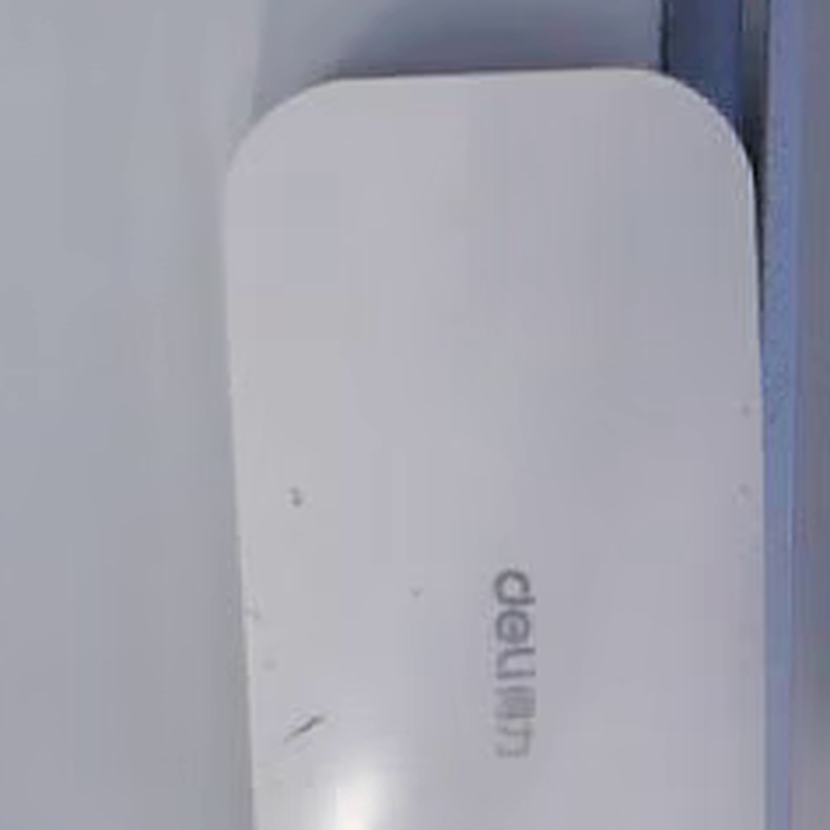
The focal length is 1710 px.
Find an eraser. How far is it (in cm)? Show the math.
Pixel: (492, 684)
Edges: (243, 605), (754, 589)
Span in the image = √((754 − 243)² + (605 − 589)²) = 511 px
Real span ≈ 5.9 cm
Depth = focal length × real span / span in the image = 1710 × 5.9 / 511 = 19.7 cm
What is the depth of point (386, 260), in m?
0.191
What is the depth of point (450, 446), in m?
0.193
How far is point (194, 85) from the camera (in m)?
0.212
